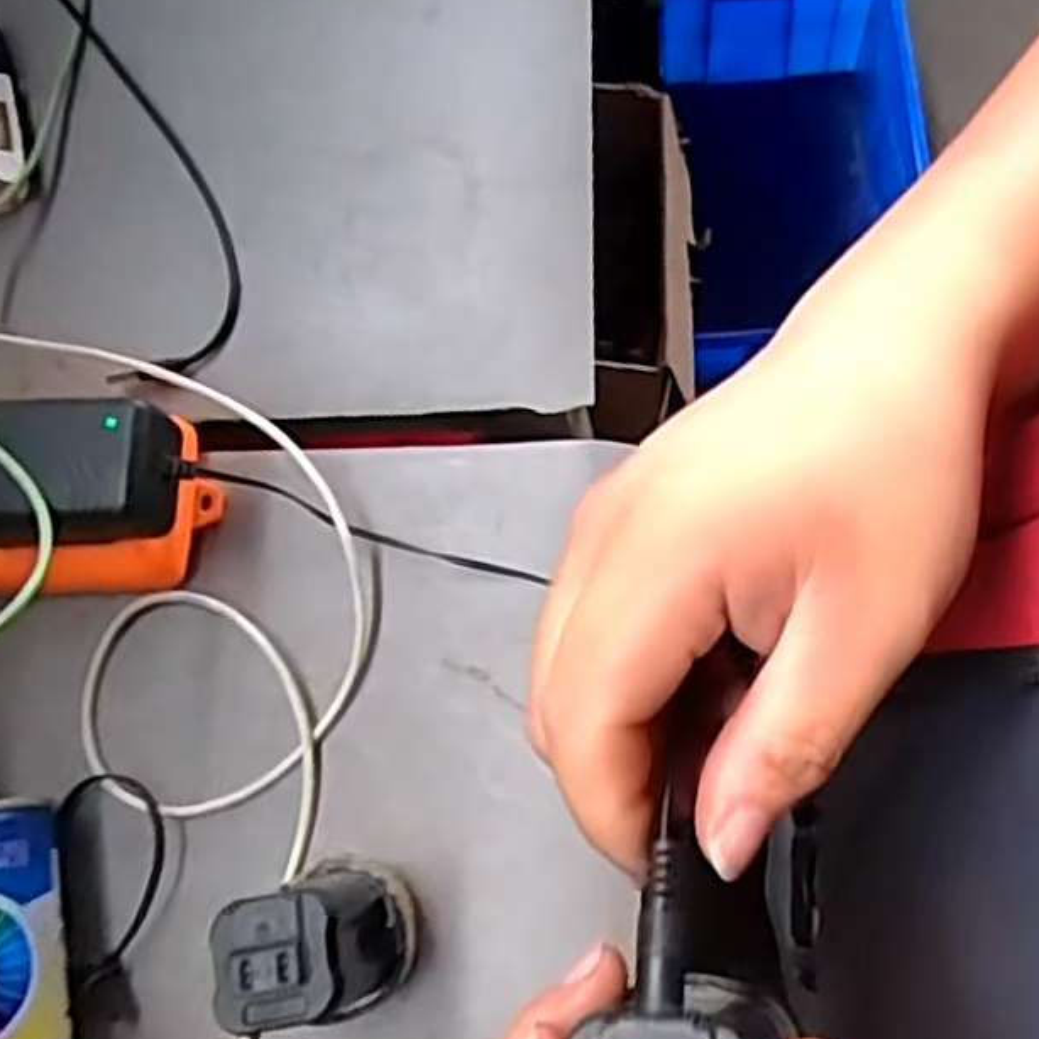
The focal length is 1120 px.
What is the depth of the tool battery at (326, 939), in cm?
37.3
